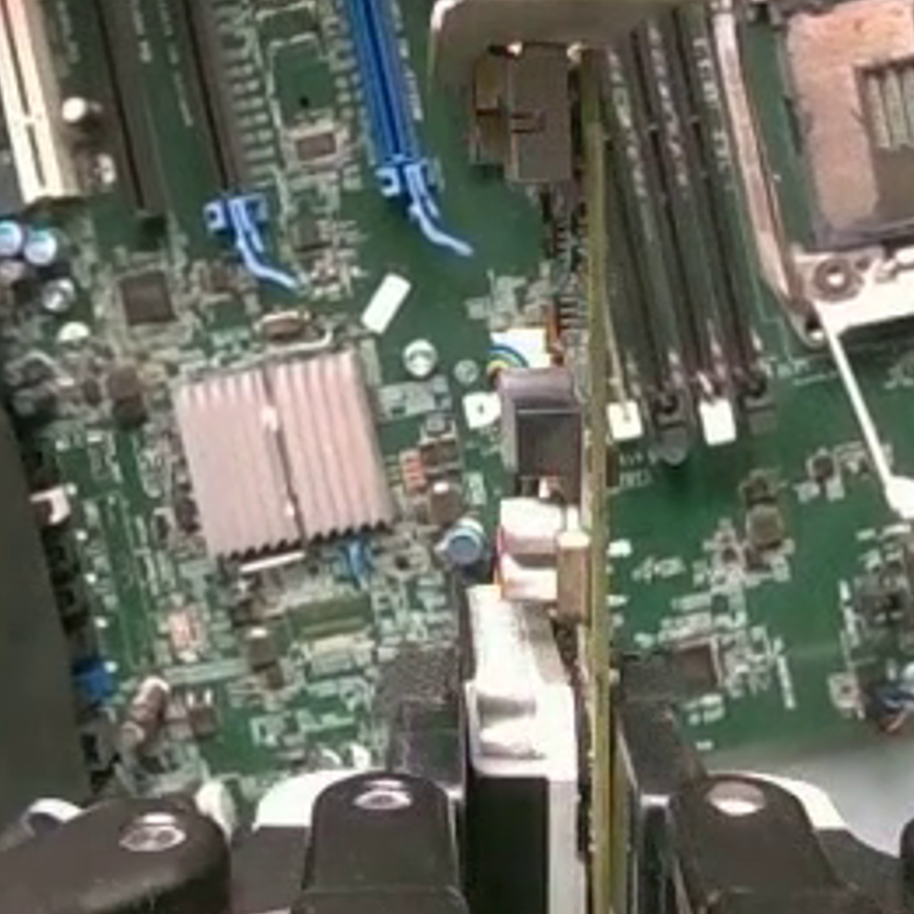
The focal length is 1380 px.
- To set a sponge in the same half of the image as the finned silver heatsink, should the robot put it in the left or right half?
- Left.
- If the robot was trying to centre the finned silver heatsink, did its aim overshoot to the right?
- Yes.
